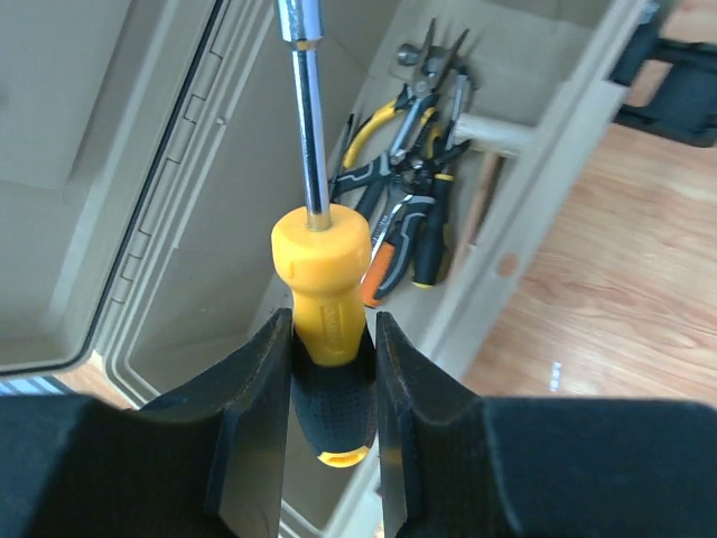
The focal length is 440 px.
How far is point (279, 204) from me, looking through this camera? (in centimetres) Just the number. 41.6
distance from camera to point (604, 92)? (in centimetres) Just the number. 21.3
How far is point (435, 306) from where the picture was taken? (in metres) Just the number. 0.411
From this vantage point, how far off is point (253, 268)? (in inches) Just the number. 17.1
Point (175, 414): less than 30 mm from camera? no
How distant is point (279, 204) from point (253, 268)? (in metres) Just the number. 0.070
